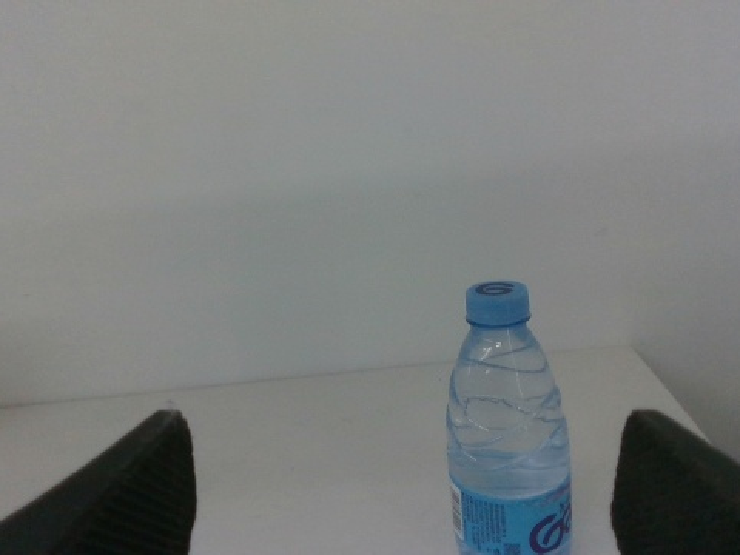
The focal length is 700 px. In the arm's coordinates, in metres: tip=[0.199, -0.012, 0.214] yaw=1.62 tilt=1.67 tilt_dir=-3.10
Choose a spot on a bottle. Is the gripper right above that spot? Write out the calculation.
Bottle: at (507, 424)
Spot straight below the gripper: below the picture
Gap right in the picture ≈ 0.051 m
Gap up in the picture ≈ 0.215 m
Picture right, in the arm's axes = (cos(yaw), sin(yaw)) = (cos(1.62), sin(1.62)) = (-0.049, 0.999)
Picture up, in the arm's axes = (-sin(yaw), cos(yaw)) = (-0.999, -0.049)
Move = gap right × picture right + gap up × picture up = 0.051 × (-0.049, 0.999) + 0.215 × (-0.999, -0.049) = (-0.217, 0.040) m
New position = tip + move = (0.199, -0.012) + (-0.217, 0.040) = (-0.018, 0.028) m
Length of the move = √((-0.217)² + 0.040²) = 0.221 m
Lined up (within 0.02 m)? 0.221 ≥ 0.02, so no
